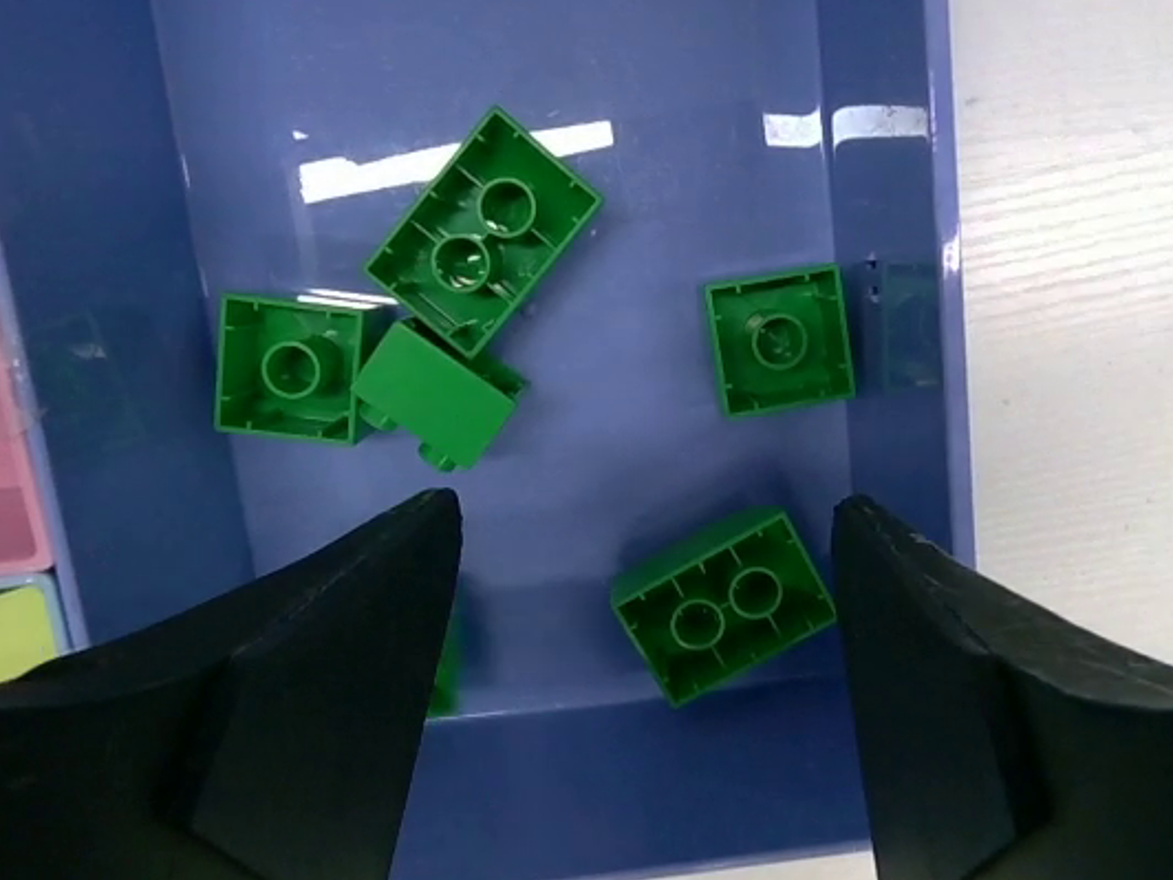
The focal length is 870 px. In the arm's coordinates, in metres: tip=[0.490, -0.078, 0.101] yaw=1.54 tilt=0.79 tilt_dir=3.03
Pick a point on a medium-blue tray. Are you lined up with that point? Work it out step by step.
Medium-blue tray: pixel (878, 201)
Where the gripper would land if lowered straight down: (627, 450)
Gap right in the image ~ 0.051 m
Gap up in the image ~ 0.058 m
Image right, in the arm's axes = (cos(yaw), sin(yaw)) = (cos(1.54), sin(1.54)) = (0.031, 1.000)
Image up, in the arm's axes = (-sin(yaw), cos(yaw)) = (-1.000, 0.031)
Move = gap right * image right + gap up * image up = 0.051 * (0.031, 1.000) + 0.058 * (-1.000, 0.031) = (-0.056, 0.053) m
New position = tip + move = (0.490, -0.078) + (-0.056, 0.053) = (0.434, -0.025) m
Length of the move = sqrt((-0.056)**2 + 0.053**2) = 0.077 m
Lined up (within 0.02 m)? 0.077 >= 0.02, so no
